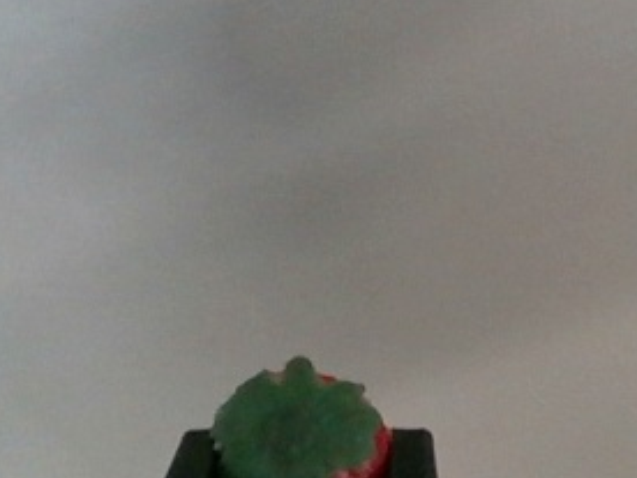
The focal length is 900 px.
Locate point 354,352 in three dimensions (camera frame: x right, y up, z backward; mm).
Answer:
(16, -48, -396)

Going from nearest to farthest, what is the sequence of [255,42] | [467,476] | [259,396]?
[259,396] → [255,42] → [467,476]

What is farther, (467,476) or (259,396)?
(467,476)

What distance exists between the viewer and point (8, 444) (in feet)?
1.573

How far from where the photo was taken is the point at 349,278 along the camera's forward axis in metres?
0.371

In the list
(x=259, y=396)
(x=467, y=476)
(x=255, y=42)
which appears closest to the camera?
(x=259, y=396)

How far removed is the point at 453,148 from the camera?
0.322 m

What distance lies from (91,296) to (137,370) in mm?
46

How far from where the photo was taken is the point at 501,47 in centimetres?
29.3

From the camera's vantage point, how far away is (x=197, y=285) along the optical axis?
0.387 m

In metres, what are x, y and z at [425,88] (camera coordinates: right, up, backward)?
(0.038, 0.053, -0.308)

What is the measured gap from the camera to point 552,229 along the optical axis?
1.104ft

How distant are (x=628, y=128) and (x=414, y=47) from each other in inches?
3.15

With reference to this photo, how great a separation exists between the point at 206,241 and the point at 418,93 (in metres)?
0.114

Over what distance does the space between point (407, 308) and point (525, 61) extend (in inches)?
4.86

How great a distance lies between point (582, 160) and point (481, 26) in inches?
2.52

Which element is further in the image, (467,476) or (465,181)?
(467,476)

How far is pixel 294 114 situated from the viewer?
325 mm

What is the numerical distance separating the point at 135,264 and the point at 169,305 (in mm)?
25

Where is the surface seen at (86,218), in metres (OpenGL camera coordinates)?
(-0.095, 0.009, -0.374)

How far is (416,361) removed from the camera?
39.3cm

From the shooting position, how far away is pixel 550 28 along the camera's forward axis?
0.285 metres
